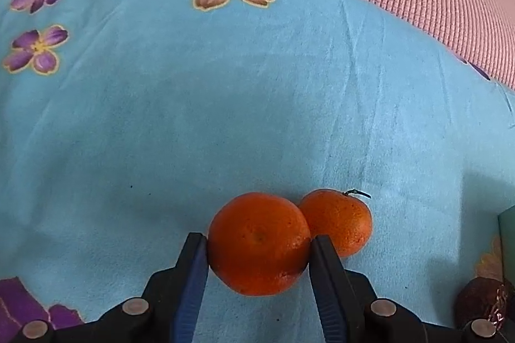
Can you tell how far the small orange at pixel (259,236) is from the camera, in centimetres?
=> about 11 cm
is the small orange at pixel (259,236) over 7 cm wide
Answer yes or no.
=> no
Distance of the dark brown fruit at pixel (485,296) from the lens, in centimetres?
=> about 14 cm
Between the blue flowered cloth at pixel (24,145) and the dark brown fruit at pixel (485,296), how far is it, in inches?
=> about 10 in
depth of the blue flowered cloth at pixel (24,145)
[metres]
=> about 0.14 m
